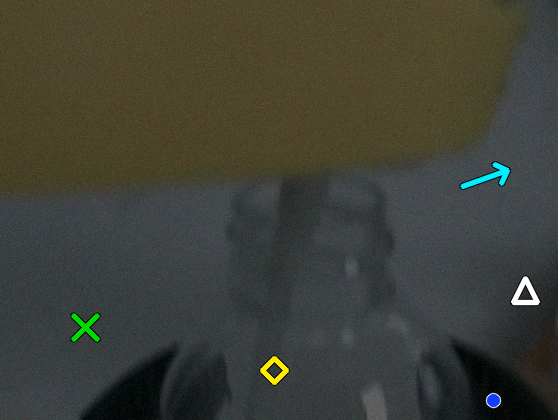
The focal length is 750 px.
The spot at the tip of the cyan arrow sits 43.9 centimetres from the camera.
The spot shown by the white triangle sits 35.1 centimetres from the camera.
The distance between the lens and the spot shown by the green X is 34.6 centimetres.
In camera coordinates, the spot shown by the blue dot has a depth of 10.8 centimetres.
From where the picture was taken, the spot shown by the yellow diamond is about 10.1 centimetres away.
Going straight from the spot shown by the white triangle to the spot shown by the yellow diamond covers 27.7 centimetres.
